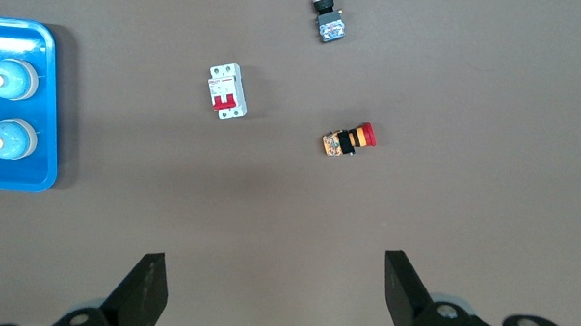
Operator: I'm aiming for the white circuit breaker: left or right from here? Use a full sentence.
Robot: In the photo, the white circuit breaker is found to the left of the gripper.
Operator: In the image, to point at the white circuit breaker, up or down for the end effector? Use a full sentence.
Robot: In the camera picture, the jaws need to travel toward the white circuit breaker by going up.
